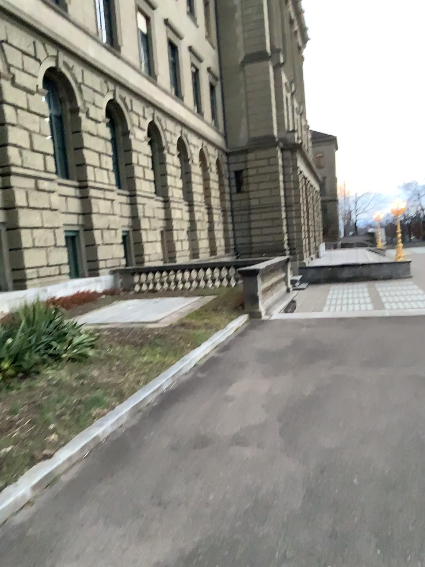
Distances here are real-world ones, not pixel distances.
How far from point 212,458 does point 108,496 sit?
0.80m

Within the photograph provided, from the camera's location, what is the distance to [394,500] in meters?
2.76

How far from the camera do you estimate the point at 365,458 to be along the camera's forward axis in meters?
3.29

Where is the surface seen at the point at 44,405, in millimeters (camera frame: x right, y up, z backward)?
(-1583, -1211, -4449)

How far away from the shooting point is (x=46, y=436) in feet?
12.6

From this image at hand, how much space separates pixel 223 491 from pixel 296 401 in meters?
1.84

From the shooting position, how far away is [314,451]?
3445mm

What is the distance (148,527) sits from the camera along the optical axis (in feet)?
8.68

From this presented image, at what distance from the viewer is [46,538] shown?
2.59 meters

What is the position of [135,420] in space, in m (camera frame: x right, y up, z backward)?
(-0.71, -1.33, -4.37)

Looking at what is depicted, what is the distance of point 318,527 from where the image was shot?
2545 millimetres

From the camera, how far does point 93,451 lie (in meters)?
3.71

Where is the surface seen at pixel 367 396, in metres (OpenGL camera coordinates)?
(1.52, -1.16, -4.58)

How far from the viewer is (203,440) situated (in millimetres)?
3783
